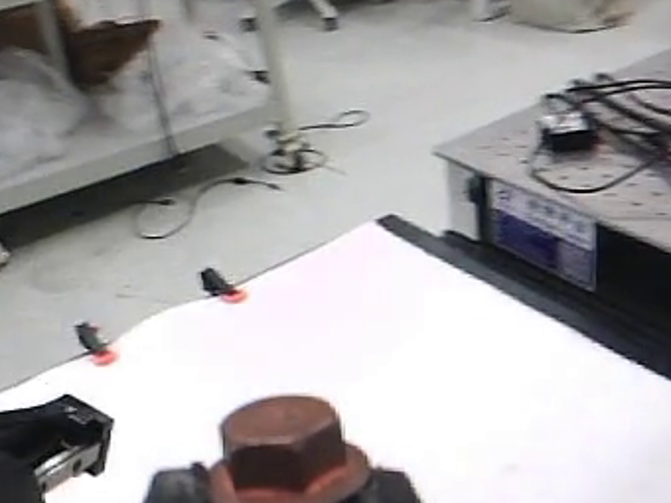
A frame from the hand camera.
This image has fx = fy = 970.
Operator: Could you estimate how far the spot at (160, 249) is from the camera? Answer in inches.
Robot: 90.5in.
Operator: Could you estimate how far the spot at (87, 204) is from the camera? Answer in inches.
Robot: 101.0in.
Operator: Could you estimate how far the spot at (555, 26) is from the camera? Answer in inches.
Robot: 129.4in.
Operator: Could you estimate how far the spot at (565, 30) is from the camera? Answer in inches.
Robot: 127.0in.
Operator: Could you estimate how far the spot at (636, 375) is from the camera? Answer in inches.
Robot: 26.2in.
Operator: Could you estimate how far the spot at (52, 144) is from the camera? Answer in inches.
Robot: 98.2in.
